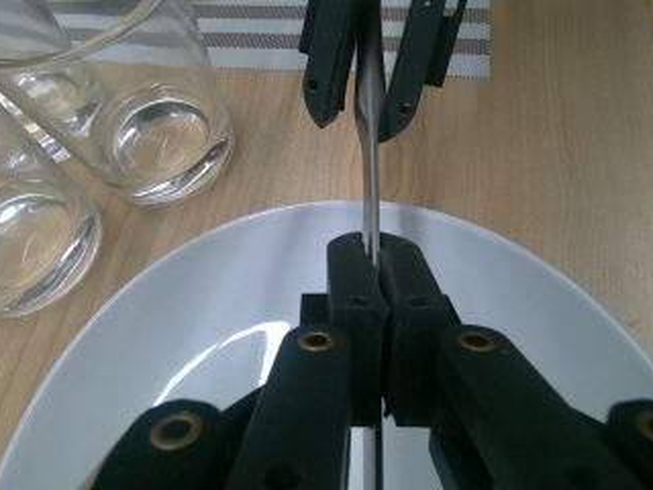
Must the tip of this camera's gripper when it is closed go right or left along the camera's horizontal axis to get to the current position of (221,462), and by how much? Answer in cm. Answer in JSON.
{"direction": "left", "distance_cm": 2.2}

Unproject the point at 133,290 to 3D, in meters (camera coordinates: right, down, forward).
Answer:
(-0.067, 0.016, 0.153)

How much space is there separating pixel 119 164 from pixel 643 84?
0.748ft

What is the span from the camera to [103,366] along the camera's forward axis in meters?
0.147

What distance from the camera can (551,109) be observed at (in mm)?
198

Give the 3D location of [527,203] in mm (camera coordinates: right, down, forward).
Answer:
(81, -17, 179)

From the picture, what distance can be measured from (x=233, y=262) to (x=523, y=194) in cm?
11.9

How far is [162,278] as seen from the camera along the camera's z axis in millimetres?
155

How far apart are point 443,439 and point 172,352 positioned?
11.0cm

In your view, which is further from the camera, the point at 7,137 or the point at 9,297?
the point at 9,297

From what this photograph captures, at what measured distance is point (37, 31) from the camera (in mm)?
166

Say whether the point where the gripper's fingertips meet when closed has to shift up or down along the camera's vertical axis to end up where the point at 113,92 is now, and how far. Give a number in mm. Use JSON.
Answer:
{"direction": "up", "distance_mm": 55}

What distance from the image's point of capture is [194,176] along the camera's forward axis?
19.0cm

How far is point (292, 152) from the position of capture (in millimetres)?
201

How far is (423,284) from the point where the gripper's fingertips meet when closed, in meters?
0.030

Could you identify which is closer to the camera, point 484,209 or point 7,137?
point 7,137

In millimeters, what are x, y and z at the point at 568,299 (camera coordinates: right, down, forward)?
(75, 17, 137)

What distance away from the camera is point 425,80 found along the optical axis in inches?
5.13

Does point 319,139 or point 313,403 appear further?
point 319,139

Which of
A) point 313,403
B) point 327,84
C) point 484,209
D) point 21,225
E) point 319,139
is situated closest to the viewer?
point 313,403

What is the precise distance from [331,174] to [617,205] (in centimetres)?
11.6

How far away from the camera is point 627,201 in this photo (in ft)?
0.577

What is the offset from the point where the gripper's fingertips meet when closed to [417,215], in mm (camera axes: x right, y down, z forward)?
(22, -18, 40)

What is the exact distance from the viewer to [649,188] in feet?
0.581

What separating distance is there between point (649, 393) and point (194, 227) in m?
0.169

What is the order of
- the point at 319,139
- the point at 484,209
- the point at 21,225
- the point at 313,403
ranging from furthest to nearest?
the point at 319,139, the point at 484,209, the point at 21,225, the point at 313,403

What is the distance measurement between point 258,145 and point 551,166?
0.128 meters
